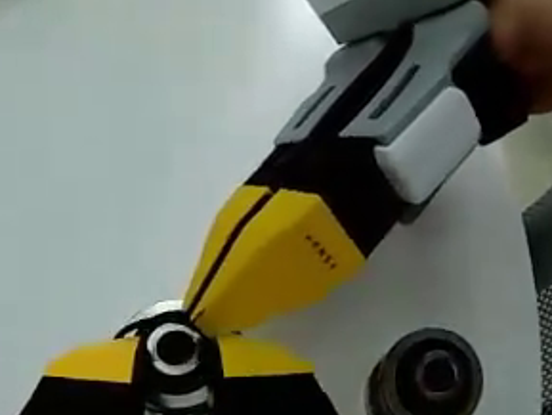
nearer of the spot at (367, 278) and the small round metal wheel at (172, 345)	The small round metal wheel at (172, 345).
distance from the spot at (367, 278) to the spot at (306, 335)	1.6 inches.
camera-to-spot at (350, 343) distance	6.1 inches.
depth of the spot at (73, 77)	10.6 inches.
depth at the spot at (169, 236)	7.1 inches.
